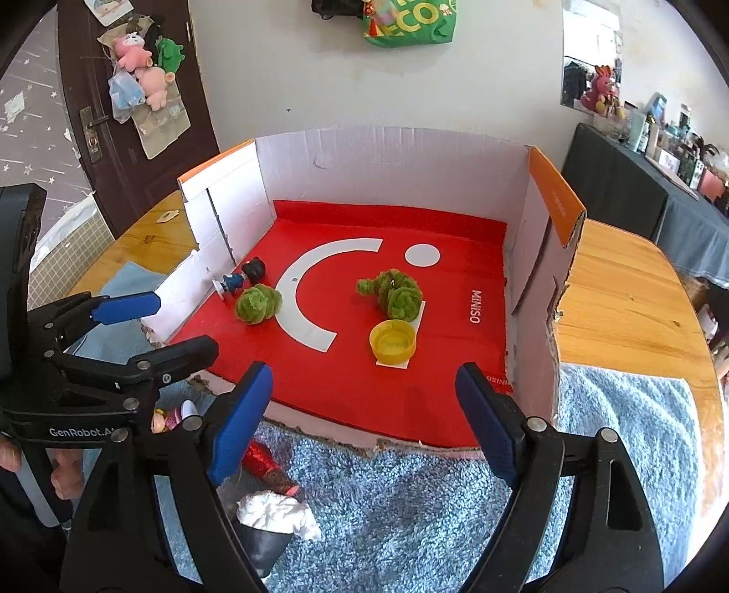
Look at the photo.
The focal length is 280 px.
which nearer the boy figurine at (242, 278) vs pixel (284, 489): pixel (284, 489)
the yellow cap at (393, 342) range from camera: 183 millimetres
depth at the rug at (410, 502): 118 millimetres
line length the yellow cap at (393, 342) to the open cardboard box at (392, 160): 165 millimetres
